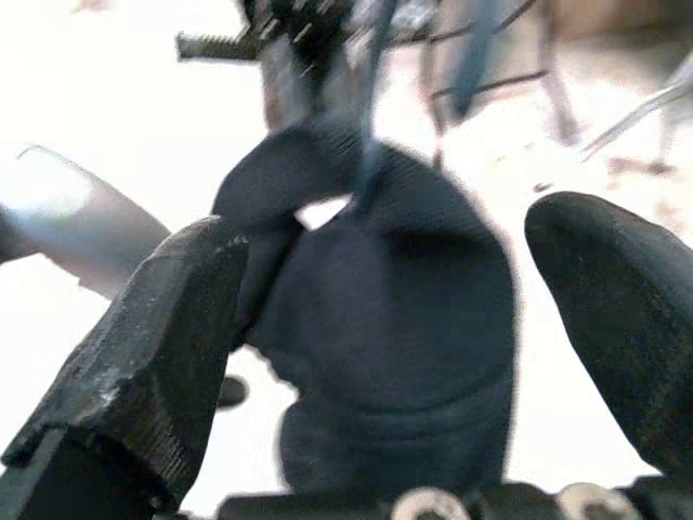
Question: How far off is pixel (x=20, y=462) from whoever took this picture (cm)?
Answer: 6.2

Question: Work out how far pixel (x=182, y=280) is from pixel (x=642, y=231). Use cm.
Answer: 7.7

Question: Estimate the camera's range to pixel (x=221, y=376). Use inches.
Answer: 3.4

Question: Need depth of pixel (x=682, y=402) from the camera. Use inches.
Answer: 2.5

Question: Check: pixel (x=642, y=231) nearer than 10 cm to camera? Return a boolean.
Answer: true

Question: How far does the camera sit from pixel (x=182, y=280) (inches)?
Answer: 2.6

